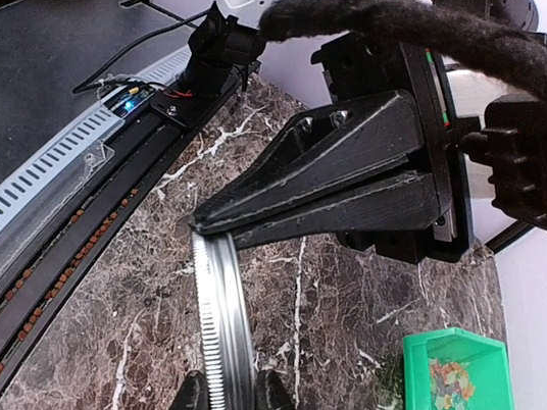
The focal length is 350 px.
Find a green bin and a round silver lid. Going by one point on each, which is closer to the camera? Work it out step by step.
Green bin: pixel (483, 355), depth: about 38.2 cm
Round silver lid: pixel (227, 345), depth: about 8.5 cm
Compare the depths: 8.5 < 38.2
Closer to the camera: round silver lid
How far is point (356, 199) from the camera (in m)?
0.105
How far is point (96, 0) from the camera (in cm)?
56.9
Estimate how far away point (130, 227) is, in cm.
34.1
